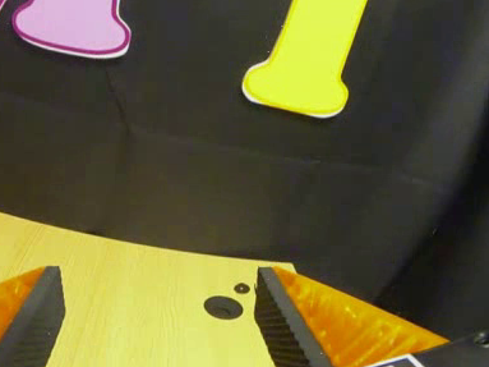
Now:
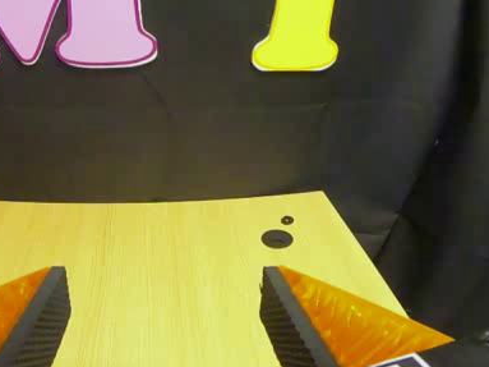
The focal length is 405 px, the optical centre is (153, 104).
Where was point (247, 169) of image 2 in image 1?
[203, 218]
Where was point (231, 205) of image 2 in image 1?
[179, 258]
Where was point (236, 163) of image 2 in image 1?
[192, 208]
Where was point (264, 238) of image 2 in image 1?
[209, 303]
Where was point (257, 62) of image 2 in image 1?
[247, 88]
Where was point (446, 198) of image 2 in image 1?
[431, 295]
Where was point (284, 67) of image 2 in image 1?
[278, 102]
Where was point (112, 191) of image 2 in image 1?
[36, 208]
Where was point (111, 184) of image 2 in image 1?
[36, 199]
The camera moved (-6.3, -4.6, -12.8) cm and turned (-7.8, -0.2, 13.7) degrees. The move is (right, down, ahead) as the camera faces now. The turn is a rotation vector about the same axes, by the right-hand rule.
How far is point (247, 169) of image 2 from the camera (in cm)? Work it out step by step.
Same point in image 1: (203, 218)
Lens distortion: too large to triangulate
Depth by eye ≈ 73.3 cm
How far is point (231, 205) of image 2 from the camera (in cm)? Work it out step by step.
Same point in image 1: (179, 258)
Lens distortion: too large to triangulate
Depth by eye ≈ 76.0 cm
